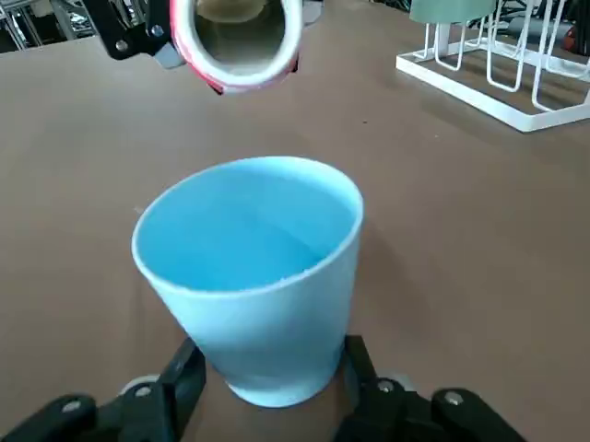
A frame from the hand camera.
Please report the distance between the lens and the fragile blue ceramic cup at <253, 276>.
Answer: 6.8 inches
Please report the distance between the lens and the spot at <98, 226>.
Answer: 10.7 inches
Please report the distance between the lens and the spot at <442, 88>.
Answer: 15.5 inches
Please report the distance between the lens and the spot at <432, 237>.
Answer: 8.6 inches
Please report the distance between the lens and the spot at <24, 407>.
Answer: 6.5 inches
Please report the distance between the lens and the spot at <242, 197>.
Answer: 6.0 inches
